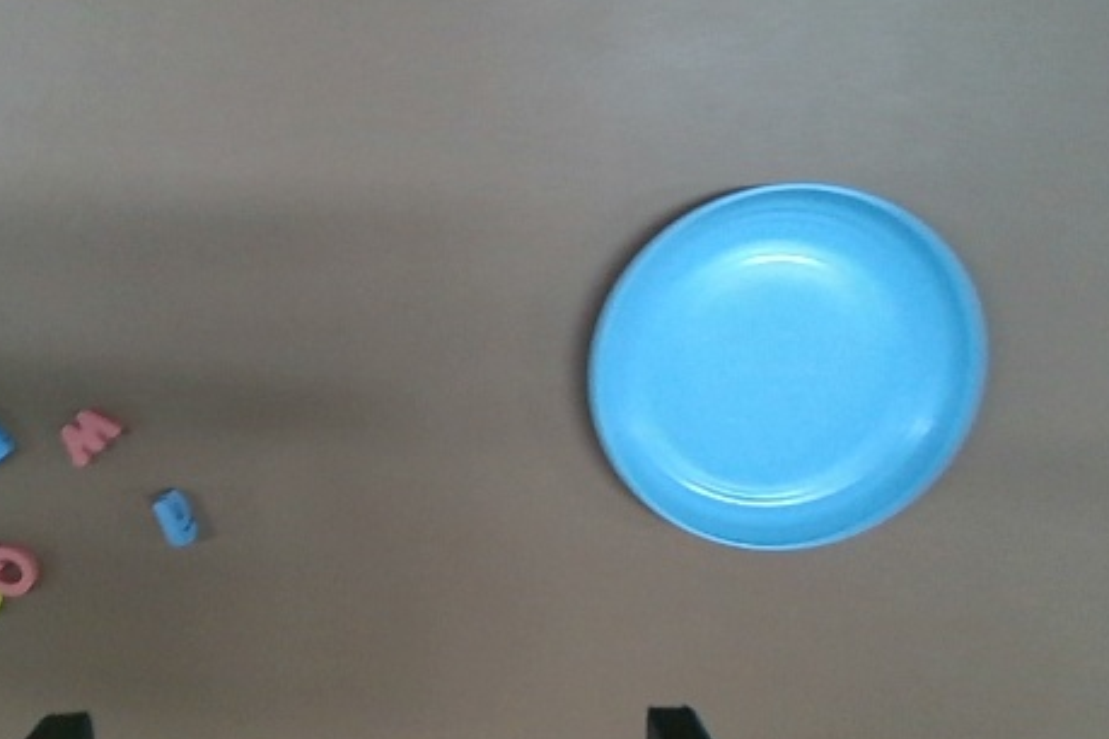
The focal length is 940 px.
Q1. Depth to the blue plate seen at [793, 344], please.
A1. It's about 50 cm away.

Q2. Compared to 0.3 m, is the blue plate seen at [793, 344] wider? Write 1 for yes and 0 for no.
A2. 0

